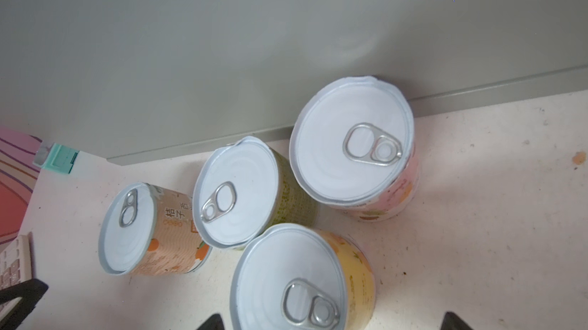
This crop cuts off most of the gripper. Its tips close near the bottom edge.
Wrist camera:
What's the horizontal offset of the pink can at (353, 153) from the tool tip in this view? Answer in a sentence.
Measured left/right from the fingertips, the pink can at (353, 153) sits 0.6in to the right.
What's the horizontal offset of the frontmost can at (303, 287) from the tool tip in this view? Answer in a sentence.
Measured left/right from the fingertips, the frontmost can at (303, 287) sits 0.5in to the left.
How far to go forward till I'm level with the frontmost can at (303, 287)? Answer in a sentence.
In the pointing direction, the distance still to close between the jaws and the frontmost can at (303, 287) is 1.2in.
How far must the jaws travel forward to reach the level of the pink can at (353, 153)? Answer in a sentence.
In the gripper's forward direction, the gap from the tips to the pink can at (353, 153) measures 2.7in.
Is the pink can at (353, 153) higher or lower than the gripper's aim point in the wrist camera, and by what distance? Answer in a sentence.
The vertical component of the pink can at (353, 153)'s offset from the gripper axis, in the wrist image, is 1.7in up.
